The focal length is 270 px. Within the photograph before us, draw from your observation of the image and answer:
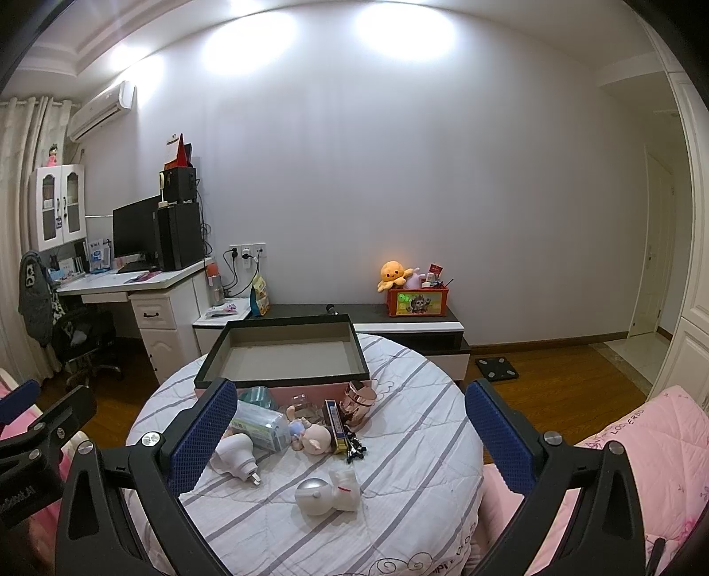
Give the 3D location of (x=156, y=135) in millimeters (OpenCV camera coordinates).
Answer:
(-1355, -1185, 1282)

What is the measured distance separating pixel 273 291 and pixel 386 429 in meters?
1.434

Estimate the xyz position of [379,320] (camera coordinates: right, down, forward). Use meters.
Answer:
(0.159, 0.085, 1.454)

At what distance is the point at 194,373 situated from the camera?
473 millimetres

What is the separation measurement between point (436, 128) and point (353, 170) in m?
0.575

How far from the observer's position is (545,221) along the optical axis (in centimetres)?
146.6

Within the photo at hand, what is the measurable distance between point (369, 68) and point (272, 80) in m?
0.595

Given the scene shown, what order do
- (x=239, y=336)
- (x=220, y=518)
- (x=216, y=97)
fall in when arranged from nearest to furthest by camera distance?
(x=220, y=518) < (x=239, y=336) < (x=216, y=97)

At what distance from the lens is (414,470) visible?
0.284 meters

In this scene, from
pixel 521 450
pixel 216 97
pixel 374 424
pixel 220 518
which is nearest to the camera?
pixel 521 450

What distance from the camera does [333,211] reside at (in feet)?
4.924

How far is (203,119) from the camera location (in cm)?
127.5

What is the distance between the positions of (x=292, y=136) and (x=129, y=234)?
1.267 metres

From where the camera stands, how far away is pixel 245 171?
141.2 cm

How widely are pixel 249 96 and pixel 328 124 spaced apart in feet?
1.812

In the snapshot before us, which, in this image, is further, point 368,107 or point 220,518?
point 368,107

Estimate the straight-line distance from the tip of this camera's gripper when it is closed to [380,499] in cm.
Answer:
22.1

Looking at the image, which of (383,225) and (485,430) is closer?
(485,430)

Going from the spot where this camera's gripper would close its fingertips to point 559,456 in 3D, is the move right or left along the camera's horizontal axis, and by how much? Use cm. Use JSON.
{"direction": "right", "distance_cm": 6.0}

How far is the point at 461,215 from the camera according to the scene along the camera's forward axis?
1.489 m

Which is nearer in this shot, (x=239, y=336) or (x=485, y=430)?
(x=485, y=430)

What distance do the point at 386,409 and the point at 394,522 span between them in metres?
0.194

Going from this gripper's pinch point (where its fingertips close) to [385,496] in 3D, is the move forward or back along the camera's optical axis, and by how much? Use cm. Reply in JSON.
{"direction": "forward", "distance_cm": 12.4}

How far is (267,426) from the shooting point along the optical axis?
0.298 metres

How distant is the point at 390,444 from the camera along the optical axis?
1.085 ft

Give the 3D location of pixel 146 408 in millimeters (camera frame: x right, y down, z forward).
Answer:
(-356, 184, 359)

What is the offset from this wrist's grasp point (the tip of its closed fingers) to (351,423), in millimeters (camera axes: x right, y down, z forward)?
(2, 135, 237)
